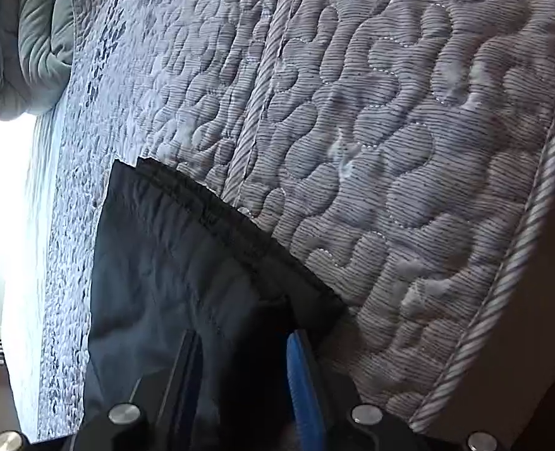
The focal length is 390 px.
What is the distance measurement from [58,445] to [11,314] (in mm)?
1641

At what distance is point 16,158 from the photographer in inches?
70.14

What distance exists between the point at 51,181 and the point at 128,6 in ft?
1.725

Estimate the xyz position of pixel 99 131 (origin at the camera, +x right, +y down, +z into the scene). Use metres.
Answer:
(-0.228, -0.125, 0.455)

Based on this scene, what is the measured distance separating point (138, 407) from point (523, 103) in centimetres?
15.3

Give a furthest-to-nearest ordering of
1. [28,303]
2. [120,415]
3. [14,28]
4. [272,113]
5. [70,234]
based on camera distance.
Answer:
[28,303]
[14,28]
[70,234]
[272,113]
[120,415]

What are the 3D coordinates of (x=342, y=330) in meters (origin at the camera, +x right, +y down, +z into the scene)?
(0.029, 0.046, 0.164)

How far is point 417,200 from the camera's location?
143 mm

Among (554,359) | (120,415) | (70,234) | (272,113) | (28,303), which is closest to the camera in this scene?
(120,415)

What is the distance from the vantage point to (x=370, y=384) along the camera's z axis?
150 millimetres

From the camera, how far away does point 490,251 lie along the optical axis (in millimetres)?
126

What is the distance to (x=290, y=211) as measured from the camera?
0.192 meters

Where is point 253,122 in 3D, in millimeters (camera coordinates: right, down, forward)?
(-14, -60, 220)

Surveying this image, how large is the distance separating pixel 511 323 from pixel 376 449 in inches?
3.52

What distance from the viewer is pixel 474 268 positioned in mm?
129

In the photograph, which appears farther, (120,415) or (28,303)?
(28,303)

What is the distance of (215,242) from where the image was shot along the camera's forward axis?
19.4 cm

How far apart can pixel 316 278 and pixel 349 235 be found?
2.5cm

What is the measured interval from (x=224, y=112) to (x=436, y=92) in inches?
5.63

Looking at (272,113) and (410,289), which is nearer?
(410,289)

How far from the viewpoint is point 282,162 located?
0.200 m

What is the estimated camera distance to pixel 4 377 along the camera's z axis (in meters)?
2.028

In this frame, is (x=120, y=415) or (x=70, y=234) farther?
(x=70, y=234)
